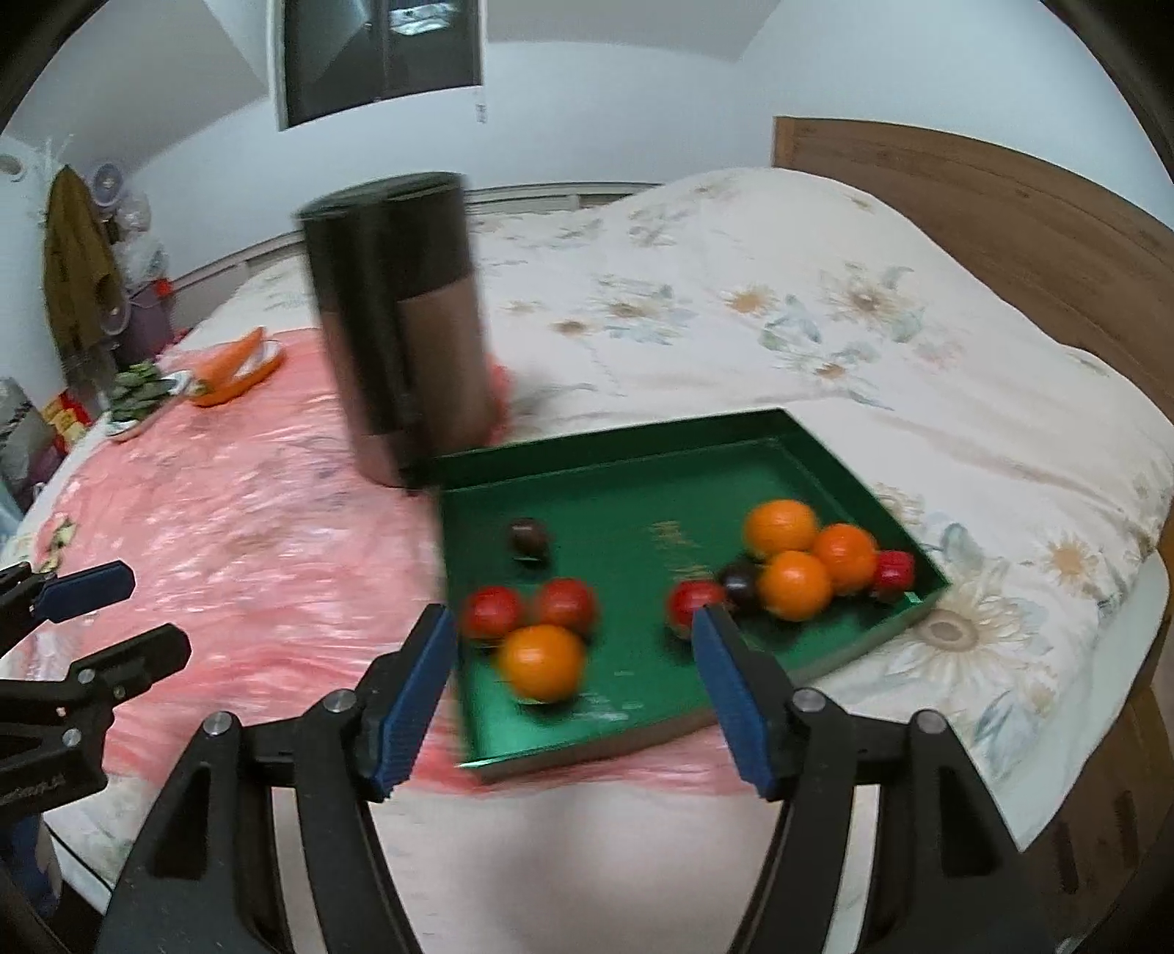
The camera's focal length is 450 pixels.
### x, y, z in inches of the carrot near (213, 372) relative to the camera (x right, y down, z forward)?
(-19.9, -6.6, 18.4)

